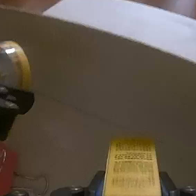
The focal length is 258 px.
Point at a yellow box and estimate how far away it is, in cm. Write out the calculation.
Position in the image: (131, 185)
Edges: (103, 189), (161, 188)
Apparent span = √((161 - 103)² + (189 - 188)²) = 58 px
True span ≈ 2.7 cm
Distance = focal length × true span / apparent span = 258 × 2.7 / 58 = 12.0 cm
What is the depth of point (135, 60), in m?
0.193
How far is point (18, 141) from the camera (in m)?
0.241
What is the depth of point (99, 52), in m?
0.201
